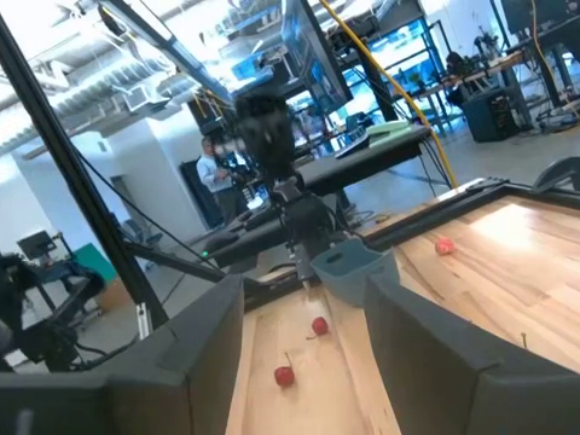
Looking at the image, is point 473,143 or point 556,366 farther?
point 473,143

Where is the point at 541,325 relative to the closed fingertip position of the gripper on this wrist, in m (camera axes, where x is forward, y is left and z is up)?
(0.284, -0.244, -0.088)

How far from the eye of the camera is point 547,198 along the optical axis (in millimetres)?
640

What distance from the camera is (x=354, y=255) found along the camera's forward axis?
2.278 ft

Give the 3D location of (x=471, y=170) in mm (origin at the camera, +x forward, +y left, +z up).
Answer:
(4288, -1957, 502)

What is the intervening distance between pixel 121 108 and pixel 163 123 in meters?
0.587

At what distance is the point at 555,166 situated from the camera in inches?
25.62

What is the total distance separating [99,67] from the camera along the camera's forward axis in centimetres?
462.6

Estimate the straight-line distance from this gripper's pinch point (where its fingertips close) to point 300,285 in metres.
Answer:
0.676

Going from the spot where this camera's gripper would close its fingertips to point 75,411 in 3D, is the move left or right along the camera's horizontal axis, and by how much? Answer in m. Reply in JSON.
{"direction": "left", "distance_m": 0.025}

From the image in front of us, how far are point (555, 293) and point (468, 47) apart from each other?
472.1 cm

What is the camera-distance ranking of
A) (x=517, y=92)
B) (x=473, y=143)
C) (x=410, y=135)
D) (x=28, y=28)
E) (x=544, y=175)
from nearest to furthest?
1. (x=544, y=175)
2. (x=410, y=135)
3. (x=28, y=28)
4. (x=517, y=92)
5. (x=473, y=143)

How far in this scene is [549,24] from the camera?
390.4 centimetres

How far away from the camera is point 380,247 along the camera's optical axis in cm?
77.2

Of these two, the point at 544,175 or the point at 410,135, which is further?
the point at 410,135

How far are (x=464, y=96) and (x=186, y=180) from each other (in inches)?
148.80

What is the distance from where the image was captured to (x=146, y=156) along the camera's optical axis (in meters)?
5.457

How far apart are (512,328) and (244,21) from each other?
523.0cm

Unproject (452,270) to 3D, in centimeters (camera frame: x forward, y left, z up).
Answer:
(57.8, -23.6, -7.7)

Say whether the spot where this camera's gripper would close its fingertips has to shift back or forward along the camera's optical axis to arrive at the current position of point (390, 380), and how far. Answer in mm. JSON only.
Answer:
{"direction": "back", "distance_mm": 20}

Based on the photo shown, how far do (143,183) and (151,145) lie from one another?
54.7 cm

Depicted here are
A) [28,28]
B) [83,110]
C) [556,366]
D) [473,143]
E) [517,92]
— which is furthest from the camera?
[473,143]

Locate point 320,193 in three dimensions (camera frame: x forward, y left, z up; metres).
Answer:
(1.094, -0.084, 0.065)

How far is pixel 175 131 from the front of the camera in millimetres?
5515

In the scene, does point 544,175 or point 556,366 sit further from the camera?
point 544,175

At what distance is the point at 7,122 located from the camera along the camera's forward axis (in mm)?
4086

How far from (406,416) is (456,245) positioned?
61.3 centimetres
